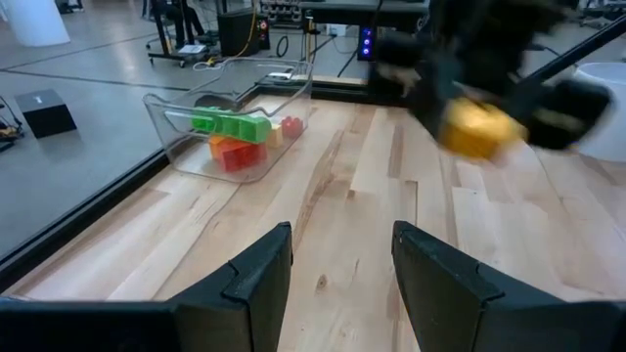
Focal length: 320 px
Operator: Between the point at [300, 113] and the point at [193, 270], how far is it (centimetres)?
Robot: It's about 31.3 centimetres.
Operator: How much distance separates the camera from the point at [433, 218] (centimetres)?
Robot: Close to 36.8 centimetres.
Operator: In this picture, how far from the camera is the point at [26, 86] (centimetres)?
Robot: It's roughly 332.4 centimetres from the lens.
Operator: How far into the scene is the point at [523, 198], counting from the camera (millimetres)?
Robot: It's 399 millimetres away.
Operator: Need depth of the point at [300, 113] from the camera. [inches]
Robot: The depth is 20.8 inches.
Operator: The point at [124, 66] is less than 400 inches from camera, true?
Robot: yes
